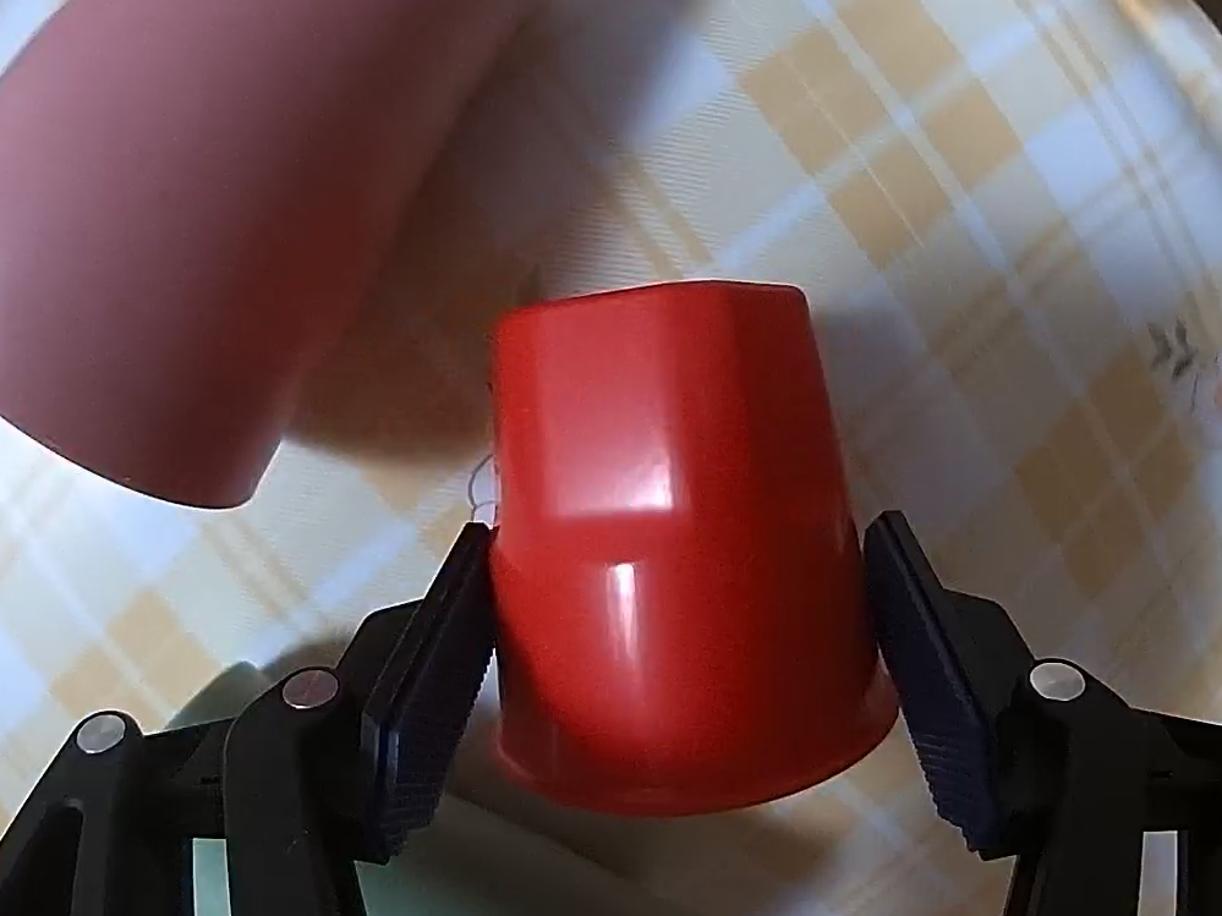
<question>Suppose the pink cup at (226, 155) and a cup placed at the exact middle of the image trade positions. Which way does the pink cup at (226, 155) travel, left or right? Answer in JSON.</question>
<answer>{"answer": "right"}</answer>
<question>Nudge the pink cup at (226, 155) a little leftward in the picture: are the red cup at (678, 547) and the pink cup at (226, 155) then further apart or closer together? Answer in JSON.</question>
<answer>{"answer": "further apart"}</answer>
